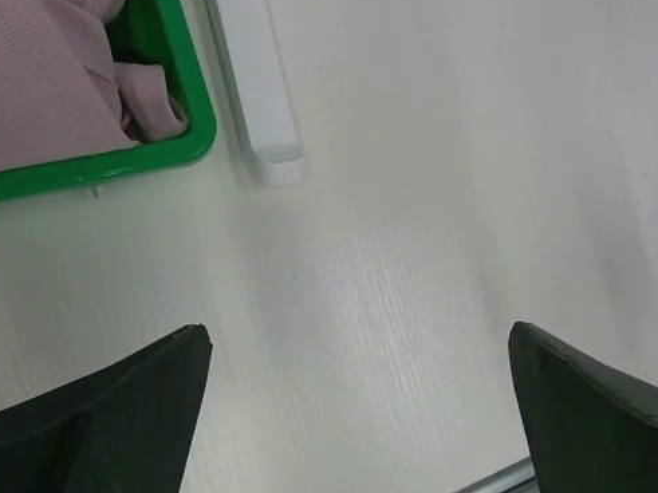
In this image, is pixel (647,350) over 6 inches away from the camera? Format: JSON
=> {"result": true}
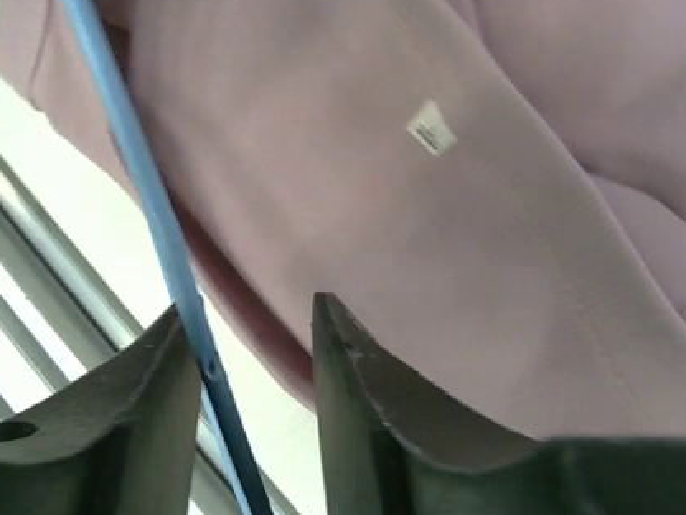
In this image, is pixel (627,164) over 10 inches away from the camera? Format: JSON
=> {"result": false}
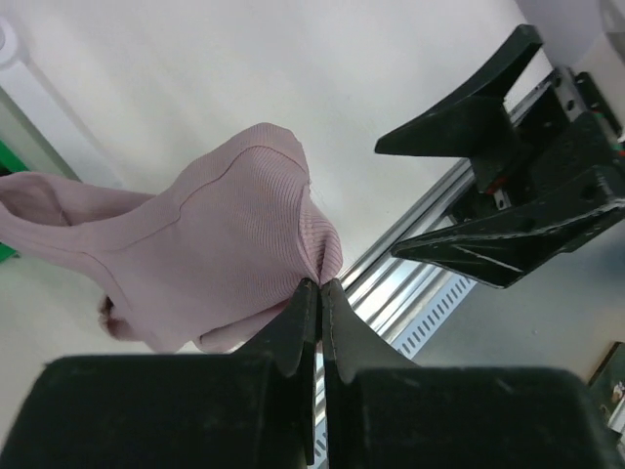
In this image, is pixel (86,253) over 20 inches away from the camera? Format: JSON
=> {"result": false}
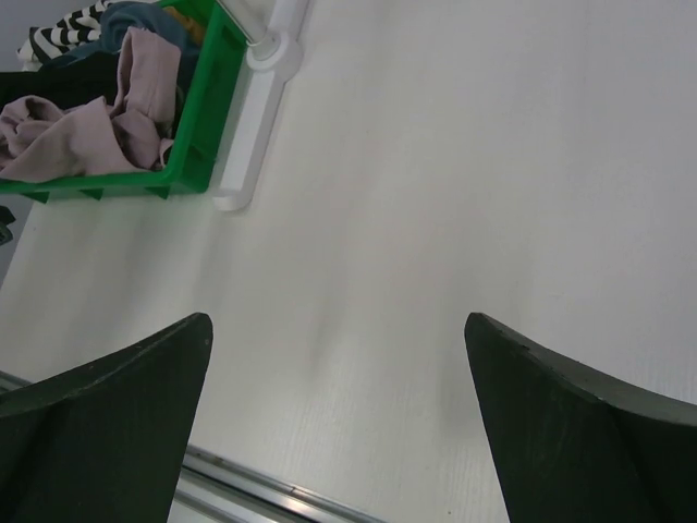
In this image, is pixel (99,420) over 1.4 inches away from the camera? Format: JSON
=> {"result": true}
